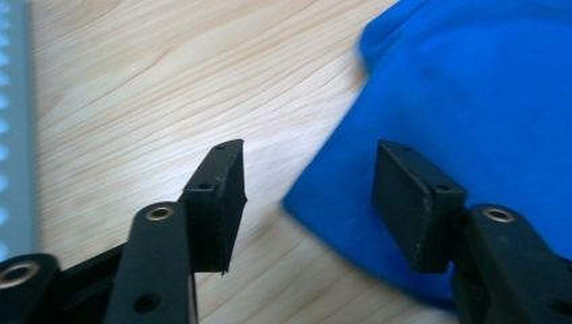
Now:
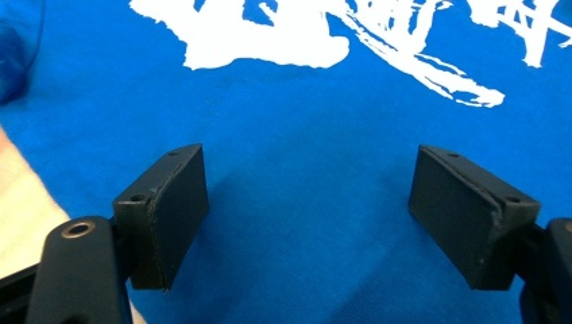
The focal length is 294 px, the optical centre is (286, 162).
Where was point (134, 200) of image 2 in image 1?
on the gripper
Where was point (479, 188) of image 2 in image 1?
on the gripper
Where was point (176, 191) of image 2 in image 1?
on the gripper
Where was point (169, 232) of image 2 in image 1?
on the gripper
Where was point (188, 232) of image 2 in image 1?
on the gripper
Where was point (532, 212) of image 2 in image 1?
on the gripper
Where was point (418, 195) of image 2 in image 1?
on the gripper
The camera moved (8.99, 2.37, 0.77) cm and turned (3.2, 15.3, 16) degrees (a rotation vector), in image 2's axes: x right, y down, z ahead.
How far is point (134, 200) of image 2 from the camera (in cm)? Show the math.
In image 1: it moves with the camera, so can't triangulate
Depth by eye ~ 6.2 cm
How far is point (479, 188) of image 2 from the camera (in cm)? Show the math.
In image 1: it moves with the camera, so can't triangulate
Depth by eye ~ 6.7 cm
